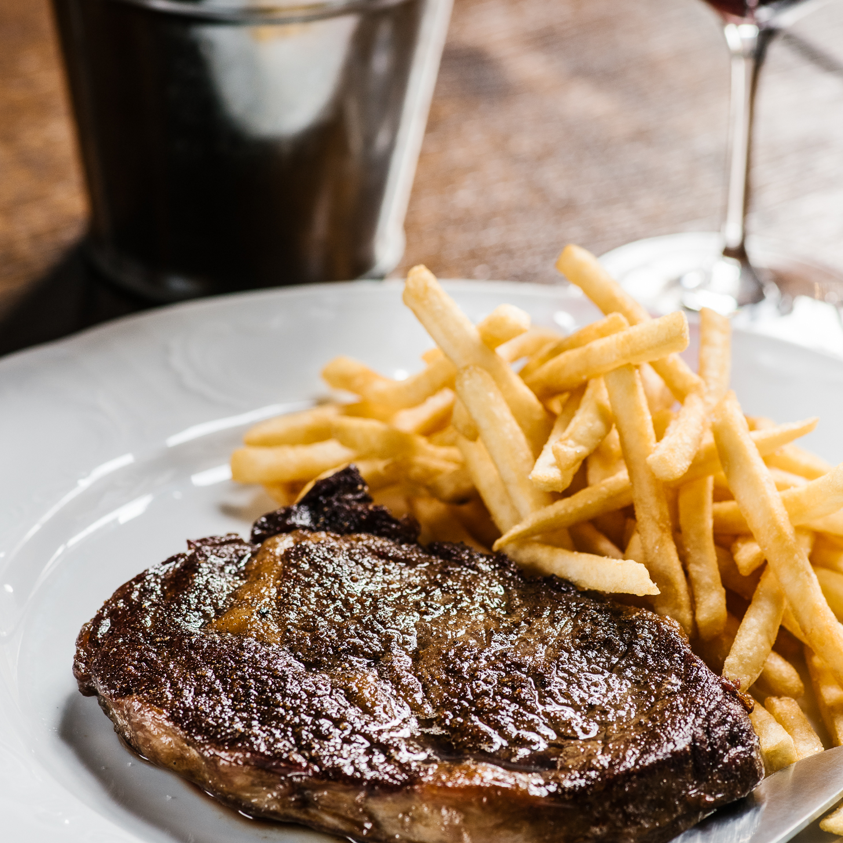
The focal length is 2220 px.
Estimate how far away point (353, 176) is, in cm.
66.5
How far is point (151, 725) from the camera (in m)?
0.485
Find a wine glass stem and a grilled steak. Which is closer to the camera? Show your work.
Wine glass stem: at (743, 128), depth ≈ 66.3 cm
Grilled steak: at (414, 694), depth ≈ 48.8 cm
Compare the depths: 48.8 < 66.3
Closer to the camera: grilled steak
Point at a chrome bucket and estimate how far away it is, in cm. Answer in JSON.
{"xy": [251, 53], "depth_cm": 62.9}
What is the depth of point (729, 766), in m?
0.480
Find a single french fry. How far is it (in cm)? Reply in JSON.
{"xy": [794, 561], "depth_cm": 51.8}
